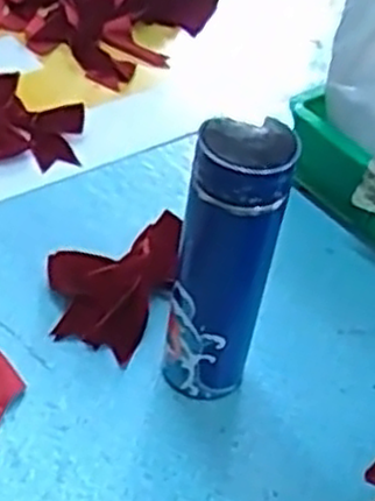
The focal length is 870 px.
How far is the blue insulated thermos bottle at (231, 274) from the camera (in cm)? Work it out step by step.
Opposite edges: (252, 123), (197, 398)
Actual size: about 19.6 cm
Size in pixels = sqrt((252 - 197)^2 + (398 - 123)^2) = 280 px
Distance = focal length * actual size / size in pixels = 870 * 19.6 / 280 = 60.9 cm
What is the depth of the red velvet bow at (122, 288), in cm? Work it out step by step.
Opposite edges: (54, 339), (180, 220)
Actual size: about 14.5 cm
Size in pixels = sqrt((180 - 54)^2 + (339 - 220)^2) = 173 px
Distance = focal length * actual size / size in pixels = 870 * 14.5 / 173 = 72.9 cm
